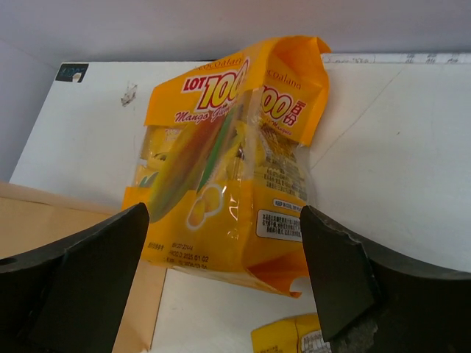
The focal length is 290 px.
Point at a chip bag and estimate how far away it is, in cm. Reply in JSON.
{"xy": [221, 183], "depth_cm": 14.8}
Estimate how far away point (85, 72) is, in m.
0.47
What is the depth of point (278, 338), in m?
0.18
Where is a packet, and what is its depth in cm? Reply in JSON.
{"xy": [293, 334], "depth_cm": 17.3}
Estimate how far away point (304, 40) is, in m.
0.18
